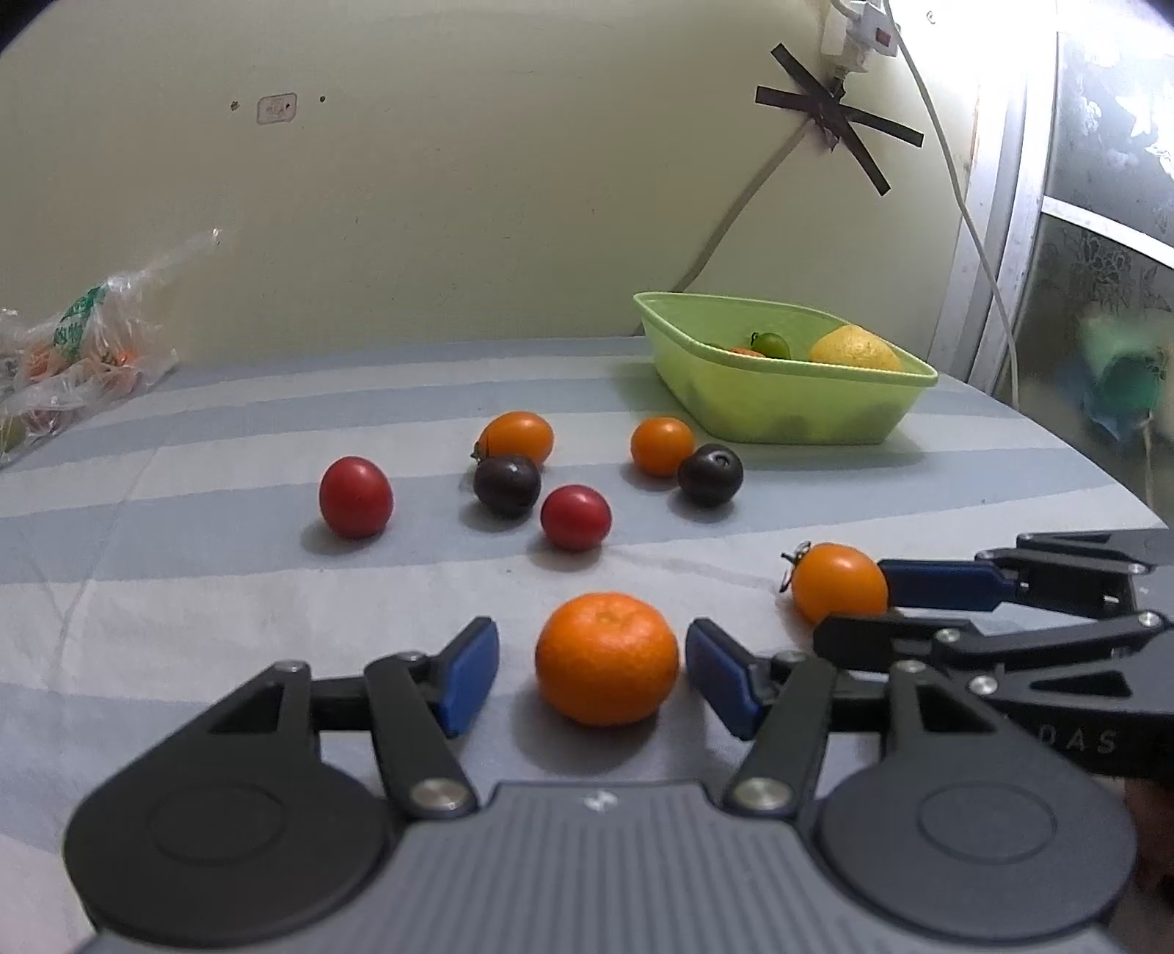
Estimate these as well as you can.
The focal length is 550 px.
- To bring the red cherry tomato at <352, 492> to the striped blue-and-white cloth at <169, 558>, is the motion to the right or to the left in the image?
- Left
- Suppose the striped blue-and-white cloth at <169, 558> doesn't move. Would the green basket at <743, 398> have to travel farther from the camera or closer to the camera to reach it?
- Closer
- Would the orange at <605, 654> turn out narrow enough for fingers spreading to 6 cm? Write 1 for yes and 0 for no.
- 1
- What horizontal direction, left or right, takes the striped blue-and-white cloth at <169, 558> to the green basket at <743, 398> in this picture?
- Right
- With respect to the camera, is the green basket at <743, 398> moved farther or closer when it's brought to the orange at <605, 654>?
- Closer
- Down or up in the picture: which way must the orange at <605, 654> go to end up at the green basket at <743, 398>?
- Up
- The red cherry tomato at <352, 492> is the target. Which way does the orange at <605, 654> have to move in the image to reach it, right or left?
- Left
